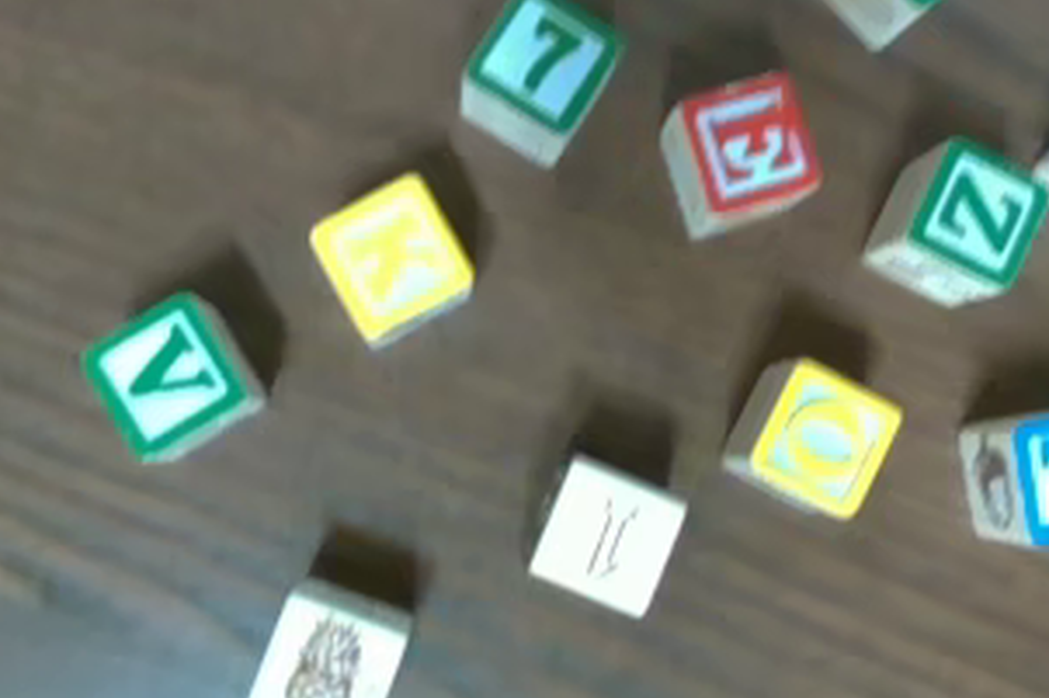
Give me the width of the yellow-topped cube at (390, 255), please. A rough figure will do.
Answer: 1 in
Checking: how far is the yellow-topped cube at (390, 255) from my camera right now? A rough figure will do.
Answer: 11 in
